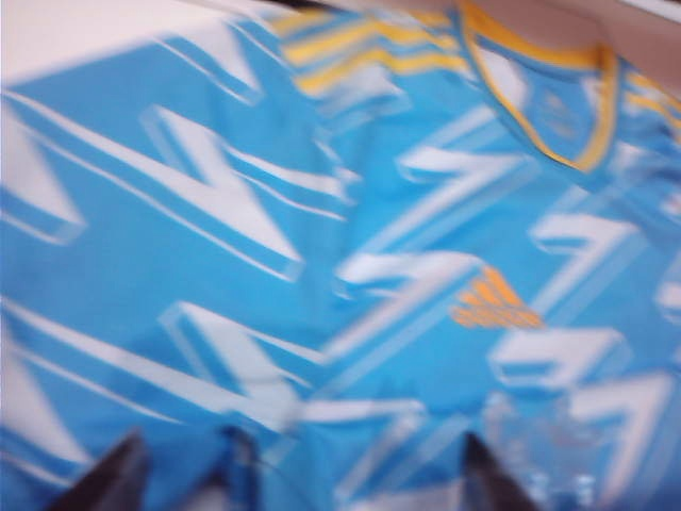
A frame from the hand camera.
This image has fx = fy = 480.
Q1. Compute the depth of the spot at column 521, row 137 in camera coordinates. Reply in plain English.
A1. It's about 13.3 in away.

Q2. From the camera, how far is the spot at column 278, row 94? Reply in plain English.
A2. 10.5 in.

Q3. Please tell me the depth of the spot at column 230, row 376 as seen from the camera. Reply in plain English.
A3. 7.7 in.

